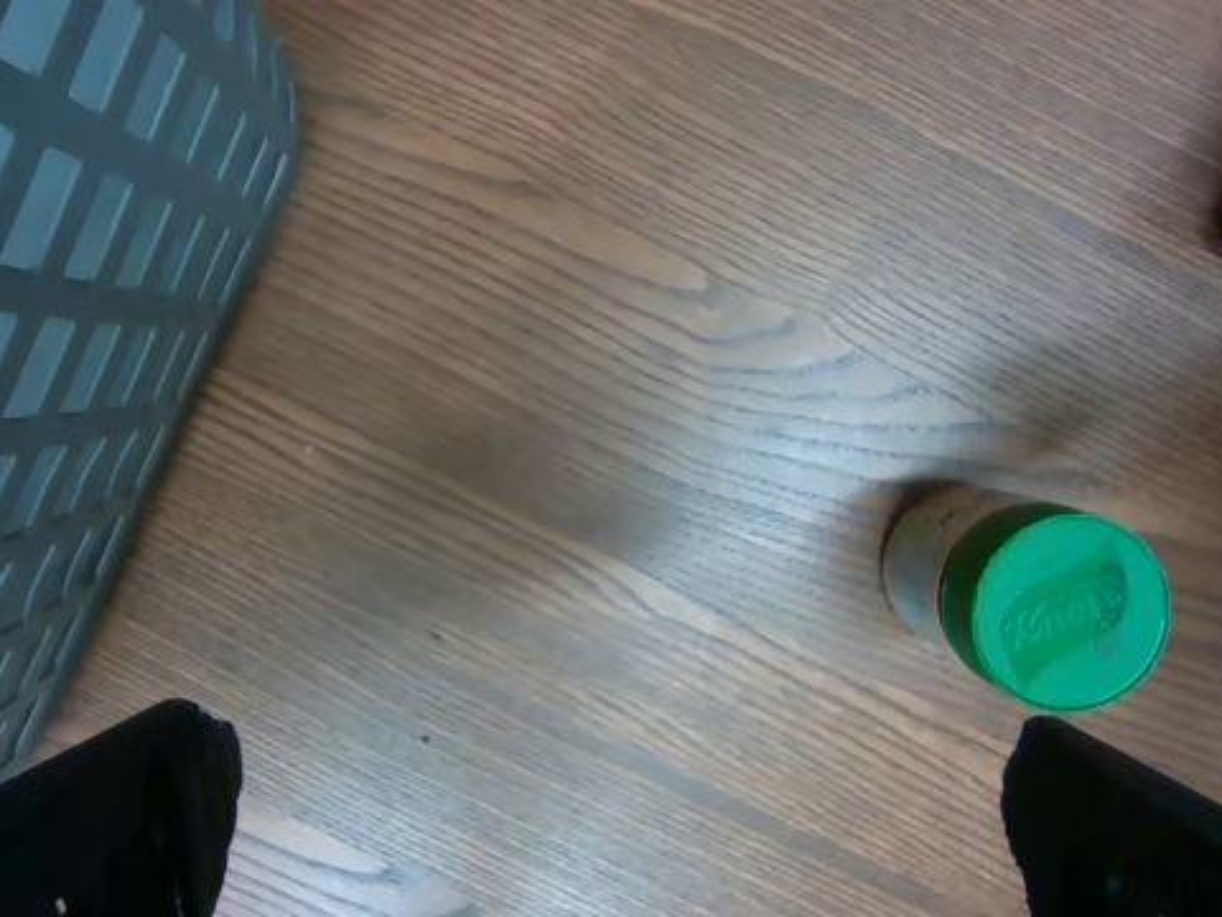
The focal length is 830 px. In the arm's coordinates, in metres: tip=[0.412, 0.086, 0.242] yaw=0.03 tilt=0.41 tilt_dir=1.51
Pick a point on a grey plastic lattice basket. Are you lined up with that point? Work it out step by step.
Grey plastic lattice basket: at (44, 141)
Spot straight below the gripper: (587, 512)
Offset right in the picture ≈ -0.111 m
Offset up in the picture ≈ 0.094 m
Picture right, in the arm's axes = (cos(yaw), sin(yaw)) = (cos(0.03), sin(0.03)) = (1.000, 0.030)
Picture up, in the arm's axes = (-sin(yaw), cos(yaw)) = (-0.030, 1.000)
Move = offset right × picture right + offset up × picture up = -0.111 × (1.000, 0.030) + 0.094 × (-0.030, 1.000) = (-0.114, 0.091) m
New position = tip + move = (0.412, 0.086) + (-0.114, 0.091) = (0.298, 0.177) m
Distance to move = √((-0.114)² + 0.091²) = 0.146 m
Lined up (within 0.02 m)? 0.146 ≥ 0.02, so no
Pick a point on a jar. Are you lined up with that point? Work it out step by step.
Jar: at (1024, 582)
Spot straight below the gripper: (587, 512)
Offset right in the picture ≈ 0.139 m
Offset up in the picture ≈ -0.012 m
Picture right, in the arm's axes = (cos(yaw), sin(yaw)) = (cos(0.03), sin(0.03)) = (1.000, 0.030)
Picture up, in the arm's axes = (-sin(yaw), cos(yaw)) = (-0.030, 1.000)
Move = offset right × picture right + offset up × picture up = 0.139 × (1.000, 0.030) + (-0.012) × (-0.030, 1.000) = (0.139, -0.008) m
New position = tip + move = (0.412, 0.086) + (0.139, -0.008) = (0.551, 0.078) m
Distance to move = √(0.139² + (-0.008)²) = 0.139 m
Lined up (within 0.02 m)? 0.139 ≥ 0.02, so no
